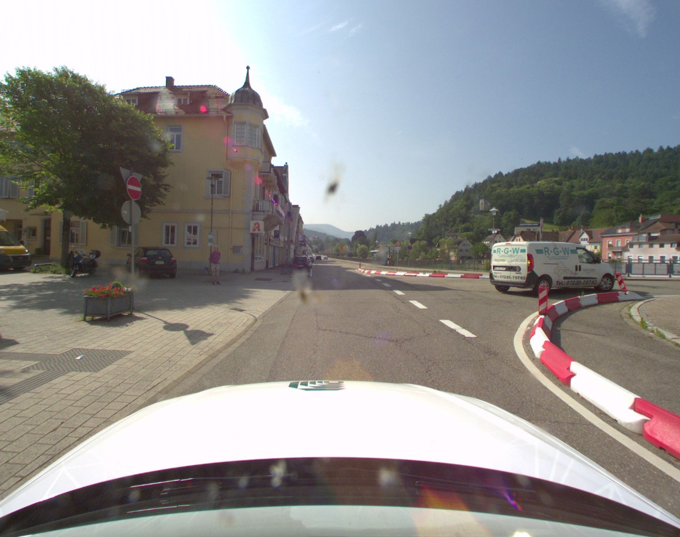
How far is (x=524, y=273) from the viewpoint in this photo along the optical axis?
38.0 feet

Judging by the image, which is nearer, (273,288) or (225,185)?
(273,288)

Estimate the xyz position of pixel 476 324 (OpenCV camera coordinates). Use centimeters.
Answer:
(283, 114, 740)

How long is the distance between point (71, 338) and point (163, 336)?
1429mm

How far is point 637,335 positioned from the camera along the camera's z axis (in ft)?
21.9

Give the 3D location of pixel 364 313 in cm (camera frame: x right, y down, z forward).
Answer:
(57, 109, 853)

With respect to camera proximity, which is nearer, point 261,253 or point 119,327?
point 119,327

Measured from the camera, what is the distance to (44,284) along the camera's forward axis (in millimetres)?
12369

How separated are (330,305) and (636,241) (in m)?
103

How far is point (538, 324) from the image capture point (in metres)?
6.38

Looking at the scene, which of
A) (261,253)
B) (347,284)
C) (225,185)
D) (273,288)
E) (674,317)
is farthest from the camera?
(261,253)

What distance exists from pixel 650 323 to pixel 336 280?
41.1 ft

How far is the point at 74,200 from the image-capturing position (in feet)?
47.0

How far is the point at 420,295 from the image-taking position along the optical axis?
12033 millimetres

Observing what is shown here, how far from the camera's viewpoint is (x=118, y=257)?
22054mm

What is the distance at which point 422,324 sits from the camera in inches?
290

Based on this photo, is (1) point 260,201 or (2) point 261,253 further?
(2) point 261,253

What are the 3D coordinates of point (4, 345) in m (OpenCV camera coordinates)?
(-5.03, 1.14, 4.67)

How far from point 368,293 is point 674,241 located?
96005 millimetres

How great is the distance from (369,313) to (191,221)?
58.0ft

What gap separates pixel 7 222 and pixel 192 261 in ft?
52.7

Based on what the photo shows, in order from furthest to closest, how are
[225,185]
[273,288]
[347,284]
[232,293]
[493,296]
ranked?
[225,185] → [347,284] → [273,288] → [232,293] → [493,296]

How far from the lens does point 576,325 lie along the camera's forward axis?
7.45m
